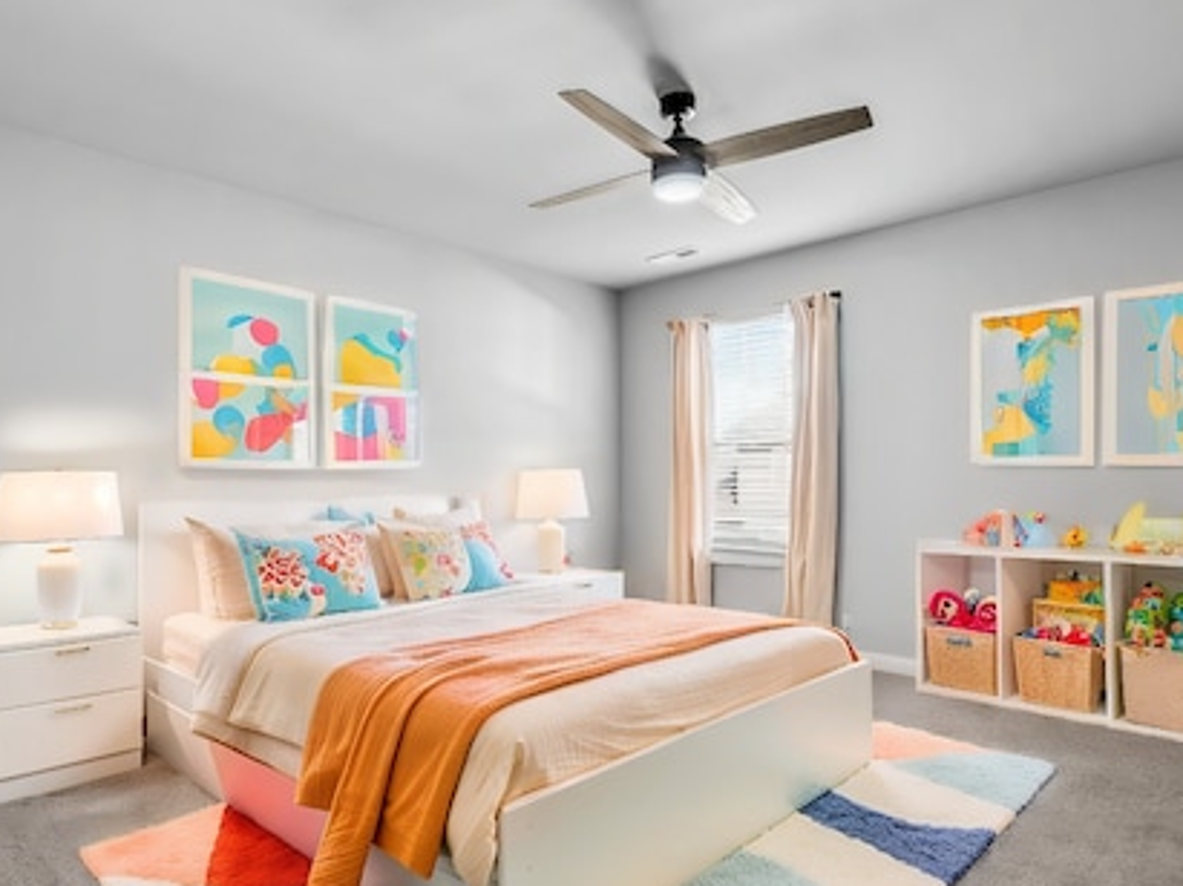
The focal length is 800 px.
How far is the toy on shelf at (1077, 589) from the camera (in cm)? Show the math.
Endpoints: (1045, 585), (1103, 591)
Physical size ≈ 27.3 cm
Size in pixels = √((1103 − 1045)² + (591 − 585)²) = 58 px
Distance from the camera = focal length × physical size ÷ size in pixels = 800 × 27.3 ÷ 58 = 376.6 cm
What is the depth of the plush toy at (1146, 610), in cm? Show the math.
Endpoints: (1147, 582), (1145, 647)
Physical size ≈ 28.3 cm
Size in pixels = √((1147 − 1145)² + (647 − 582)²) = 65 px
Distance from the camera = focal length × physical size ÷ size in pixels = 800 × 28.3 ÷ 65 = 348.3 cm
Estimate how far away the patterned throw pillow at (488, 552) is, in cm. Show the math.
Endpoints: (478, 520), (485, 589)
Physical size ≈ 34.3 cm
Size in pixels = √((485 − 478)² + (589 − 520)²) = 69 px
Distance from the camera = focal length × physical size ÷ size in pixels = 800 × 34.3 ÷ 69 = 397.7 cm
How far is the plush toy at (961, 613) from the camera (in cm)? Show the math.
Endpoints: (925, 605), (997, 614)
Physical size ≈ 37.1 cm
Size in pixels = √((997 − 925)² + (614 − 605)²) = 73 px
Distance from the camera = focal length × physical size ÷ size in pixels = 800 × 37.1 ÷ 73 = 406.6 cm
